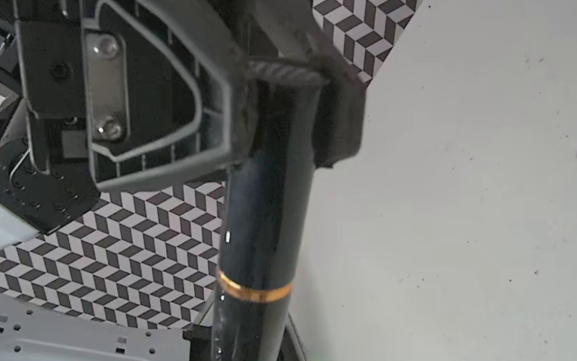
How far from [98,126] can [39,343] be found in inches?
12.80

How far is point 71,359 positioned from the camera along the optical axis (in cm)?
38.9

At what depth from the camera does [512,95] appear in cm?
44.4

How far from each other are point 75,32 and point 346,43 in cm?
53.9

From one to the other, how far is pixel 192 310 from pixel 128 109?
0.689 meters

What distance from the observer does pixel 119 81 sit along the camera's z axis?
13.7 cm

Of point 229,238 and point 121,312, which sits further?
point 121,312

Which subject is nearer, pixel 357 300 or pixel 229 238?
pixel 229 238

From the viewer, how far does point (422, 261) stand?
0.447 m

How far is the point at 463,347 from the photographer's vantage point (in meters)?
0.381

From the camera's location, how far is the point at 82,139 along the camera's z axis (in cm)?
15.8

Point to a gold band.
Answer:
(252,293)

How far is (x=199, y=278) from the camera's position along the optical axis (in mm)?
755

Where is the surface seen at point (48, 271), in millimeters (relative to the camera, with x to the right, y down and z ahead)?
(-360, 129, 670)

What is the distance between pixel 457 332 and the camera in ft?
1.275

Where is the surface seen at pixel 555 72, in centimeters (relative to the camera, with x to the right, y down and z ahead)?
(21.4, -8.0, 42.1)

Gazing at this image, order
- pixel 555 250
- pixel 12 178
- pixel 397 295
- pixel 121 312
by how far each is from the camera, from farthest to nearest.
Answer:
pixel 121 312
pixel 397 295
pixel 555 250
pixel 12 178

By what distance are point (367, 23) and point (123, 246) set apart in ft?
1.478
